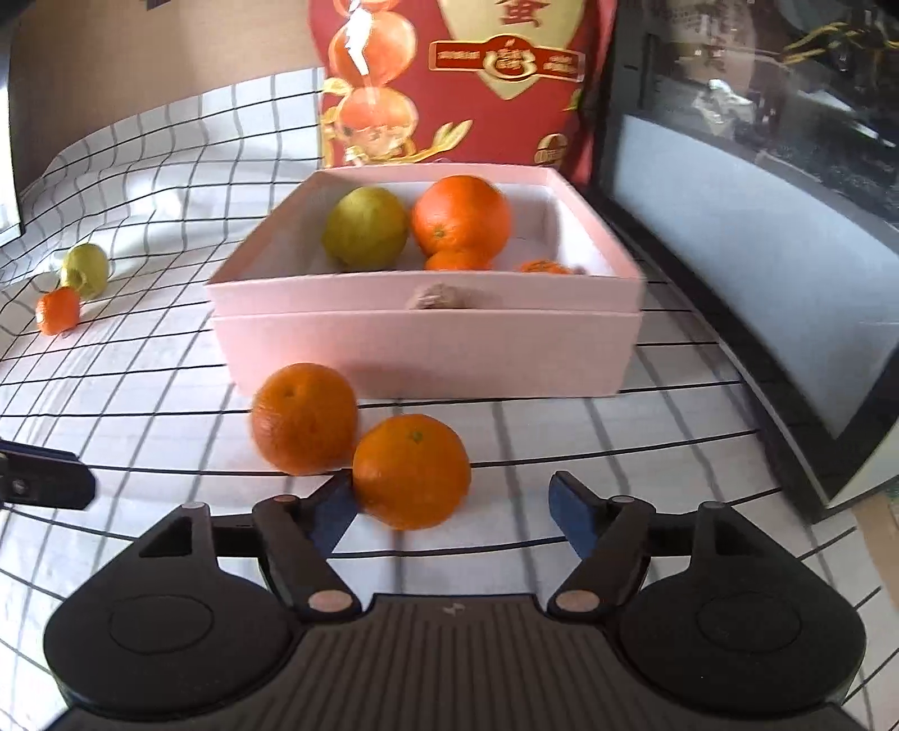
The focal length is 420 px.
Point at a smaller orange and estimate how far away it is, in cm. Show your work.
Position in the image: (412, 471)
Edge pixels: (353, 478), (470, 465)
Span in pixels = sqrt((470 - 353)**2 + (478 - 465)**2) = 118 px
Physical span ~ 3.7 cm
Depth = focal length * physical span / span in pixels = 420 * 3.7 / 118 = 13.2 cm
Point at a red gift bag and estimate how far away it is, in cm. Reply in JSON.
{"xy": [449, 85], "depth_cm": 26.8}
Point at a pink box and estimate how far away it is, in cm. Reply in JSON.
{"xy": [427, 349], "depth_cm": 18.3}
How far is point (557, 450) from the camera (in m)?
0.180
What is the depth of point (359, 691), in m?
0.036
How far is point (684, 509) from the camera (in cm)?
15.4
